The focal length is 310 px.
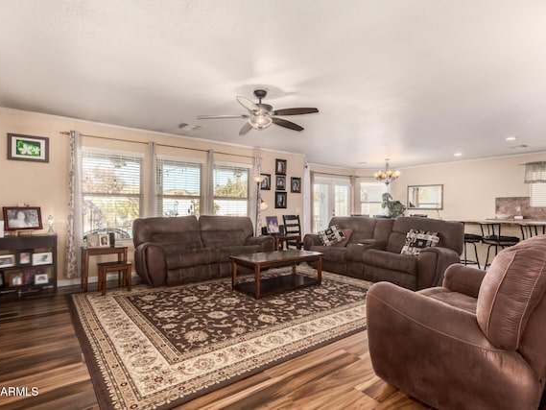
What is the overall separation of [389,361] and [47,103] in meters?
4.78

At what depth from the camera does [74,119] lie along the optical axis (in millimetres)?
4780

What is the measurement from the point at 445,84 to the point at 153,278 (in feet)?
14.3

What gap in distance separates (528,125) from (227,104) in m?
4.51

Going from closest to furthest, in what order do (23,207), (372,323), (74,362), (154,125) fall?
(372,323)
(74,362)
(23,207)
(154,125)

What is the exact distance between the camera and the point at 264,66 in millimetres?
2849

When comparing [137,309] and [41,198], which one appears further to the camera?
[41,198]

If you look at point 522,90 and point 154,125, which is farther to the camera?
point 154,125

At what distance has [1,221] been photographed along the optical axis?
4.01m

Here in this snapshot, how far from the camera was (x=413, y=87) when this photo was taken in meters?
3.32

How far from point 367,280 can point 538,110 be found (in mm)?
3248

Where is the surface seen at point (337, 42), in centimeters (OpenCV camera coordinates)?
(51, -127, 241)

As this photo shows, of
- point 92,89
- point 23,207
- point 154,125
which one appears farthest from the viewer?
point 154,125

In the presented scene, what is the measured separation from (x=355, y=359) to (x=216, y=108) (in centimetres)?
335

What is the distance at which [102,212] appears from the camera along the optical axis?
16.6 feet

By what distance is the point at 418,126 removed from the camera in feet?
15.9

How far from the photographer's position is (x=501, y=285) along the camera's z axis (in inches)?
55.6

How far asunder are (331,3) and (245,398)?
252 centimetres

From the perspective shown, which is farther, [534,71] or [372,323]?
[534,71]

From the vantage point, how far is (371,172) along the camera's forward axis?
9.86m

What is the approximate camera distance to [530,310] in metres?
1.37

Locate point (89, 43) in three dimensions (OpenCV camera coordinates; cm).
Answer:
(-147, -129, 249)

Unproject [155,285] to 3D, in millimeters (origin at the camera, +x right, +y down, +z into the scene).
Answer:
(-1680, 1159, 4454)
